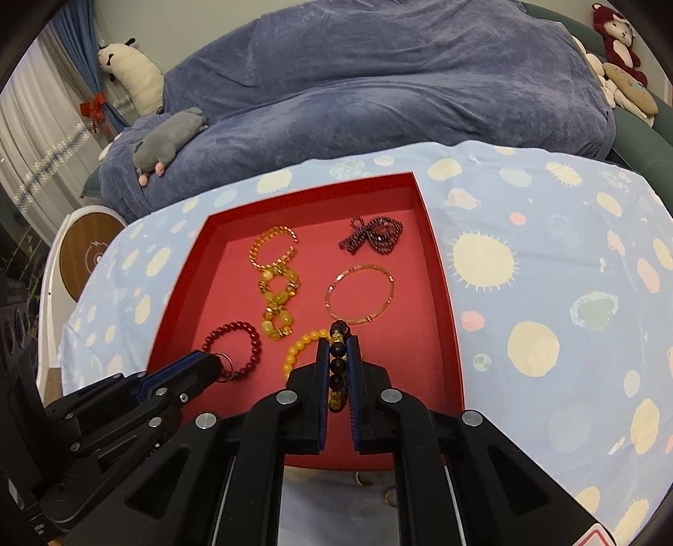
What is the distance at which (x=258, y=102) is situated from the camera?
1.022 metres

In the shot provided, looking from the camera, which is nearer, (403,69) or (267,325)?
(267,325)

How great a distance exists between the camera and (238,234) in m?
0.310

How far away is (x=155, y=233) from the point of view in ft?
1.421

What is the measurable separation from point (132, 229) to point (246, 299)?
1.687 feet

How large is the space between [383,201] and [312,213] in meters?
0.078

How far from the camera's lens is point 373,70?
32.34 inches

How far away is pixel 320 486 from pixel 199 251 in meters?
0.259

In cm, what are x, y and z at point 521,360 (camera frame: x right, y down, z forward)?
(13.6, 6.3, 14.8)

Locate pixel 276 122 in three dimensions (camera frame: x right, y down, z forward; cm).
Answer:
(-20.4, -51.2, 76.5)

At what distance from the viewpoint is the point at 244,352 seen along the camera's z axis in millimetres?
216

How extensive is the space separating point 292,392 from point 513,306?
186 mm

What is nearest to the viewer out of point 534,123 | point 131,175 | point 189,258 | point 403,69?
point 189,258

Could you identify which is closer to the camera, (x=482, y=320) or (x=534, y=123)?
(x=482, y=320)

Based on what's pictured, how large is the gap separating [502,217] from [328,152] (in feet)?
2.083

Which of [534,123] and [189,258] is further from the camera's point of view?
[534,123]

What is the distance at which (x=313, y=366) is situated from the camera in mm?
95

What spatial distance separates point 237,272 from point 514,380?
287 mm

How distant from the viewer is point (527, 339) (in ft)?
0.511

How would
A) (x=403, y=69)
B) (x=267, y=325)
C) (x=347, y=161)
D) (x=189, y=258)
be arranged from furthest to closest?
1. (x=403, y=69)
2. (x=347, y=161)
3. (x=189, y=258)
4. (x=267, y=325)

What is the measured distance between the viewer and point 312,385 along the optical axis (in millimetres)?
84

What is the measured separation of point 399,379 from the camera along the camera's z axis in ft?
0.559

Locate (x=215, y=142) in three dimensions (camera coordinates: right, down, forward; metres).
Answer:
(-0.461, -0.500, 0.830)
